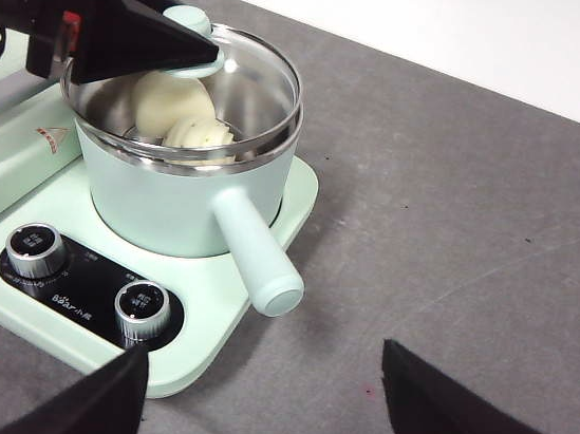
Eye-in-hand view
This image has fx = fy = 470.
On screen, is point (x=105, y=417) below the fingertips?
Yes.
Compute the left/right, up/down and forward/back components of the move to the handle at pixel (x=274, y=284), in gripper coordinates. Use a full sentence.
Shift 4 millimeters to the right, 43 millimeters down and 130 millimeters forward.
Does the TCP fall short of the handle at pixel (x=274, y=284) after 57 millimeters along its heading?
yes
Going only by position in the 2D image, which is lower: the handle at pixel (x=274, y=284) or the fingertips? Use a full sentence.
The fingertips are lower in the 2D image.
